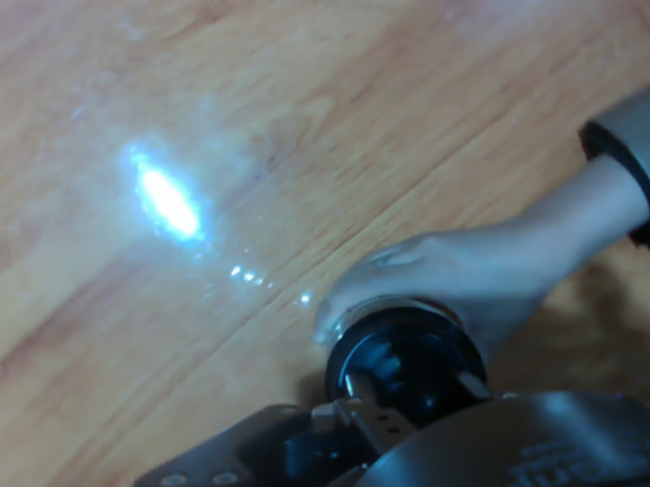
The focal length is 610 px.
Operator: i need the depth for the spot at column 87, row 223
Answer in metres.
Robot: 0.346m
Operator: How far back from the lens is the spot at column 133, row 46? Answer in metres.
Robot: 0.350m
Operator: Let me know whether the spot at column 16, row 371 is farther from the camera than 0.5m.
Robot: no
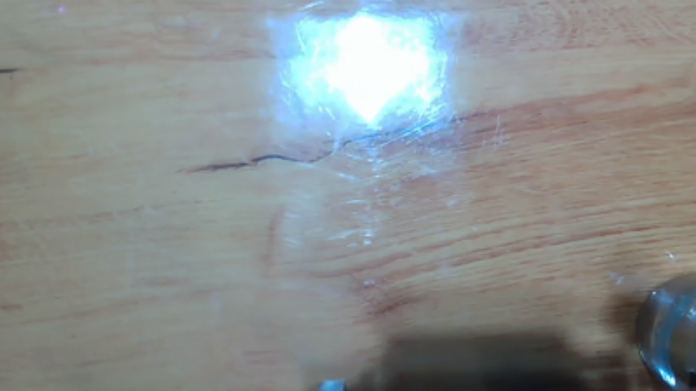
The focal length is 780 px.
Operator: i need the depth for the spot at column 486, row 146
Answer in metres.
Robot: 0.424m
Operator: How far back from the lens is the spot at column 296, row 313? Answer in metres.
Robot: 0.430m
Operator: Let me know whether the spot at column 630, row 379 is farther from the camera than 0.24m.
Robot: yes
